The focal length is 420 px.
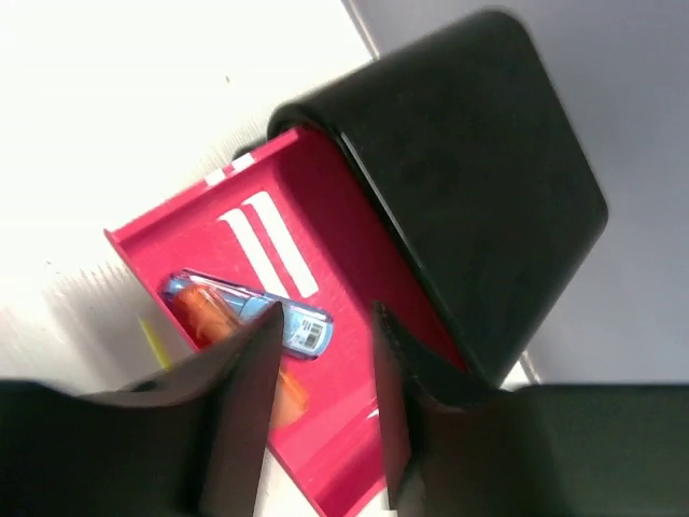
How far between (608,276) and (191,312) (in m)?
0.39

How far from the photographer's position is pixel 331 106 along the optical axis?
196 millimetres

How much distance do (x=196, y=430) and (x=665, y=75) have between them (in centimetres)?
38.0

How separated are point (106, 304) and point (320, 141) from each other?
0.645ft

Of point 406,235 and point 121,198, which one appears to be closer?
point 406,235

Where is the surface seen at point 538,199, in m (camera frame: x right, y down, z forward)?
(0.120, -0.040, 0.259)

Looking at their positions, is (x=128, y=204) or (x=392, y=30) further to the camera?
(x=392, y=30)

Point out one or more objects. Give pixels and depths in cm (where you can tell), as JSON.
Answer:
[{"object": "blue capsule", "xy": [292, 323]}, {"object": "drawer", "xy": [301, 217], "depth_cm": 23.3}, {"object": "box", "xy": [464, 161], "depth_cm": 22.7}]

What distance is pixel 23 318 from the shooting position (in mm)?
263

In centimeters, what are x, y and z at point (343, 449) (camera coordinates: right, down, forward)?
(-0.1, 10.3, 23.5)

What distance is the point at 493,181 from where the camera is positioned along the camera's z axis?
23.8 cm

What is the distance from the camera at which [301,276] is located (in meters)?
0.23

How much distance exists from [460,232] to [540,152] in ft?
0.32

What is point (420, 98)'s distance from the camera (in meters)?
0.22

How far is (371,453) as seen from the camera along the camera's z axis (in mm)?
232

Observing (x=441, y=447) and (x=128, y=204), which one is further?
(x=128, y=204)

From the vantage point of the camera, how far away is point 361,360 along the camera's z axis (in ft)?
0.81

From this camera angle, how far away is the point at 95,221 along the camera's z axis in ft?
0.96
